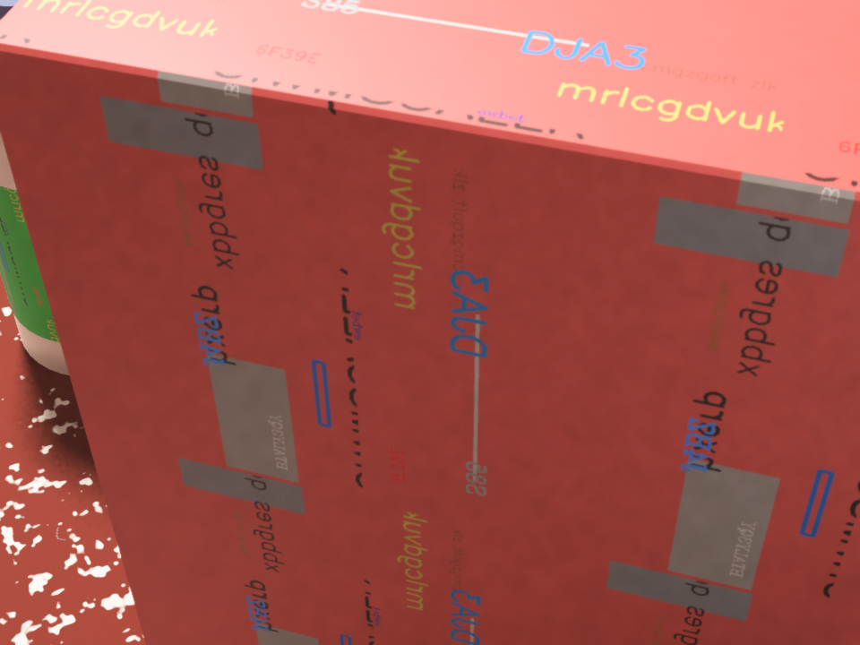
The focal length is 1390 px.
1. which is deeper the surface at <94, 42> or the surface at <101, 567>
surface at <101, 567>
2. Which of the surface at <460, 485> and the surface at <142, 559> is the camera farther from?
surface at <142, 559>
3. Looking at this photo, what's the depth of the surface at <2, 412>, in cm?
43.1
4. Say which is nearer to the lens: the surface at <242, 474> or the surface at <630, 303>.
surface at <630, 303>
